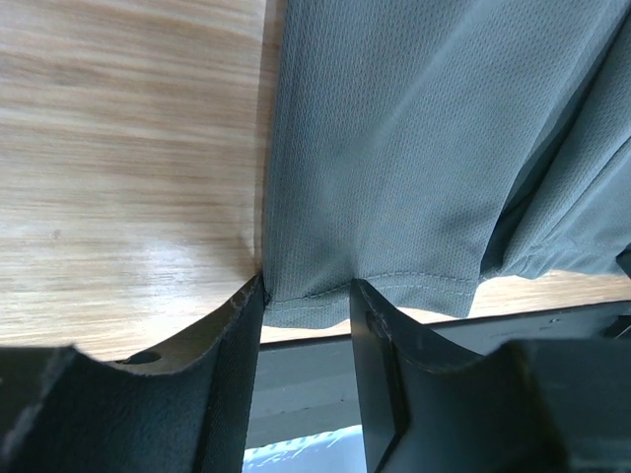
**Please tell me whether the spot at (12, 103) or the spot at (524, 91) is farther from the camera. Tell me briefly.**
Probably the spot at (524, 91).

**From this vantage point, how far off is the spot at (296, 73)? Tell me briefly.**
The spot at (296, 73) sits about 0.098 m away.

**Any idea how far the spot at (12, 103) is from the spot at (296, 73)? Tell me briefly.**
I'd say 0.064 m.

